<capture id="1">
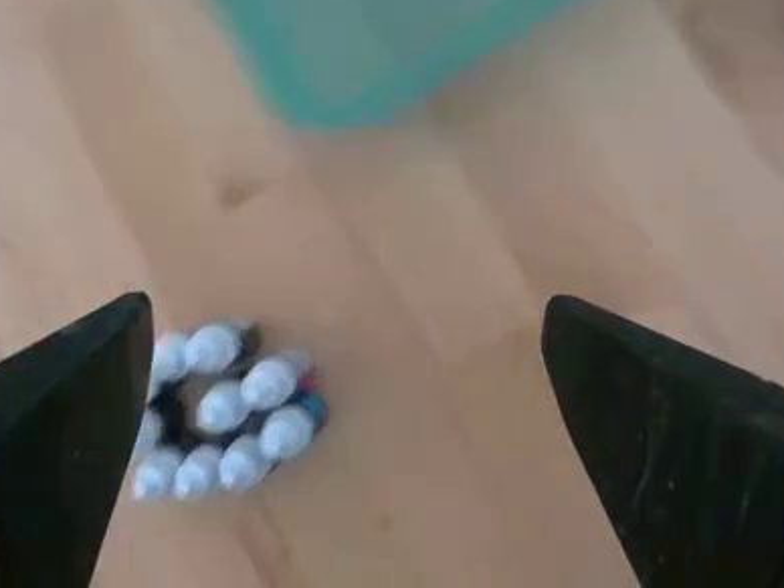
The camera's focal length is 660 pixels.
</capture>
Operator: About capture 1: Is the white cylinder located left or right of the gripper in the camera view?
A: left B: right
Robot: A: left
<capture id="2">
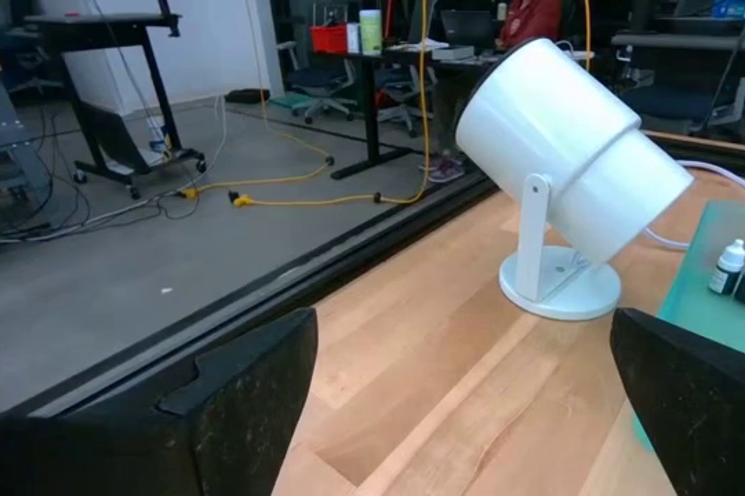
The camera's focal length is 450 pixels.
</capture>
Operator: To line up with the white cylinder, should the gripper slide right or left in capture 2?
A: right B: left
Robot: A: right
